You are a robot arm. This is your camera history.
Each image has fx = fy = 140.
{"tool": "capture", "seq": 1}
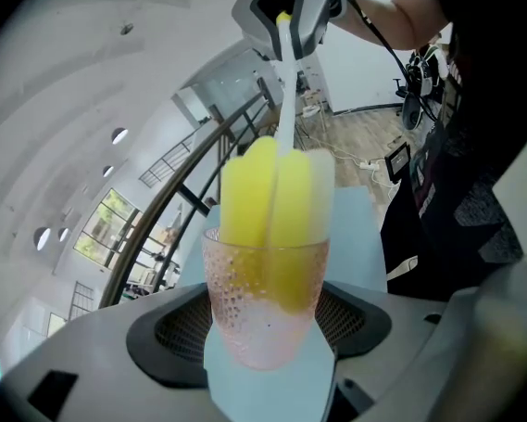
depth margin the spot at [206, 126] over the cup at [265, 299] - 2.83 m.
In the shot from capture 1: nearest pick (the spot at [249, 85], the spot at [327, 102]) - The spot at [327, 102].
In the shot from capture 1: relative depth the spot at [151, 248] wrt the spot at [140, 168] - 1.03 m.
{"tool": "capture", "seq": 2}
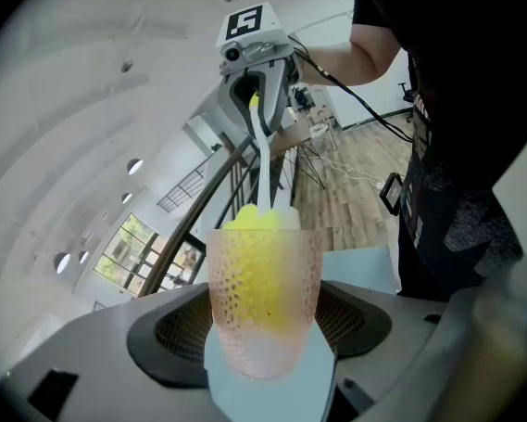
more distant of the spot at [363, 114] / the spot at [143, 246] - The spot at [143, 246].
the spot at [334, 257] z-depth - 0.44 m.
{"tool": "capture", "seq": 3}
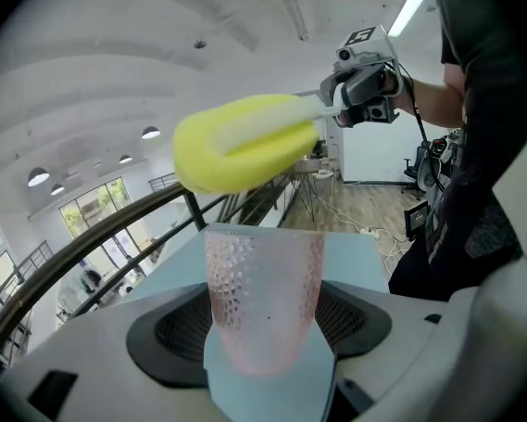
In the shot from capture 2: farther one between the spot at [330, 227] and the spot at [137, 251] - The spot at [137, 251].
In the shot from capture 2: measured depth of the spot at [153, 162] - 4.42 m.
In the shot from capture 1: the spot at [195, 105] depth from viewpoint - 4.01 m.
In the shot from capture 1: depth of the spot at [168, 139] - 3.96 m.
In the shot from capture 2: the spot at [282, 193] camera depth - 2.10 m.
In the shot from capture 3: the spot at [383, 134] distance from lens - 2.31 m.
